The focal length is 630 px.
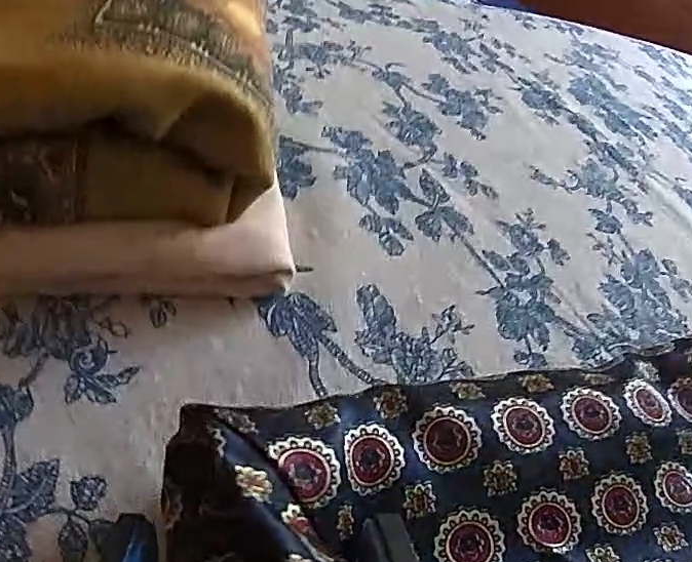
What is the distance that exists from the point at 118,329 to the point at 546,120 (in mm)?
214

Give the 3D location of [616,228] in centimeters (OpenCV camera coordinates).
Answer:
(10.3, -2.2, 22.4)

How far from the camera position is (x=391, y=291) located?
0.171 m

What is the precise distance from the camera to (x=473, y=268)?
18.7 cm

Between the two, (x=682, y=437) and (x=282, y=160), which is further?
(x=282, y=160)

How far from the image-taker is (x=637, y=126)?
0.989 feet

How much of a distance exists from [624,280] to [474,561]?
0.426 ft

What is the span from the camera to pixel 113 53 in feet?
0.418

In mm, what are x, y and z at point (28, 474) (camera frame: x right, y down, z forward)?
(-64, 38, 111)

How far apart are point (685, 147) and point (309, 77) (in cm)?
20.8

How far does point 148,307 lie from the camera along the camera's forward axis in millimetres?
149

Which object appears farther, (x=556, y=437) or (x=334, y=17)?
(x=334, y=17)

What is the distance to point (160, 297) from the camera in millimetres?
151

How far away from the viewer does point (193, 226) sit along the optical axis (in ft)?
0.494

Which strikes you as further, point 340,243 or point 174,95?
point 340,243

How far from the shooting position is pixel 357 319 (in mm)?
161

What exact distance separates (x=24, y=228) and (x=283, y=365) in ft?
0.232
